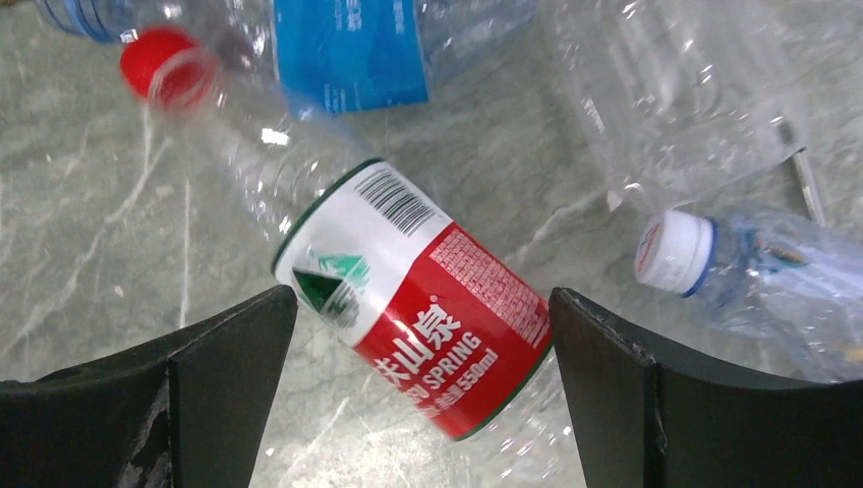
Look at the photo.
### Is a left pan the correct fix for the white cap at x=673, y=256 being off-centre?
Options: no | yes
no

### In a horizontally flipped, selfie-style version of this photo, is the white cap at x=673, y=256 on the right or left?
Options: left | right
left

